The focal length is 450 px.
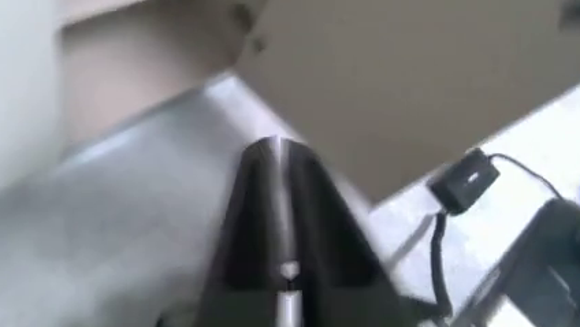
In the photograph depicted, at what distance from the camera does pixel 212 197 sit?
0.840m

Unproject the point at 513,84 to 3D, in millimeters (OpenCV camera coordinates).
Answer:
(278, -99, 587)

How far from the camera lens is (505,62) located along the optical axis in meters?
0.580

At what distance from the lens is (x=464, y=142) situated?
67.0 cm

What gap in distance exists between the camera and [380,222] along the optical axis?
35.59 inches

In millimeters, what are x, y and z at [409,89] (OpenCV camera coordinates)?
(174, -108, 677)

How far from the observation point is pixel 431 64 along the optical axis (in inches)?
25.11

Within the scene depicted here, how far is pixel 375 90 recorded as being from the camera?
713 millimetres

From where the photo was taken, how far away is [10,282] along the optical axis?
64.0 centimetres

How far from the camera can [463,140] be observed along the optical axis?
0.671 m

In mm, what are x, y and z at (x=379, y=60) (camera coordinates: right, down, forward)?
(130, -151, 679)

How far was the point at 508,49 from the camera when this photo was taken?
570mm
